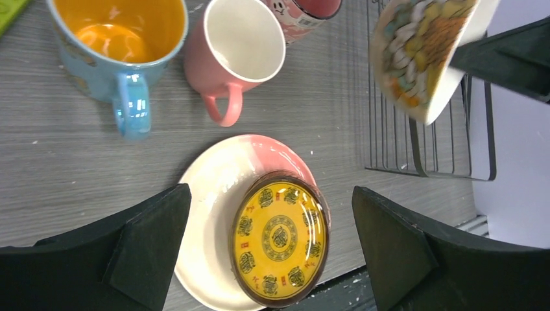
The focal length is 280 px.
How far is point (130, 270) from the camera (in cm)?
8.8
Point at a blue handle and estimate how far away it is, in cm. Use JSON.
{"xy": [130, 103], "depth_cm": 19.4}
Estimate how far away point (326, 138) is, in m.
0.43
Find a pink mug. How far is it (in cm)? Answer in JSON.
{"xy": [233, 48], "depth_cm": 30.5}
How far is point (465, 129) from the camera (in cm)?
69.4
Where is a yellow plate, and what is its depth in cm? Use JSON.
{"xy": [279, 234], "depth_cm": 34.4}
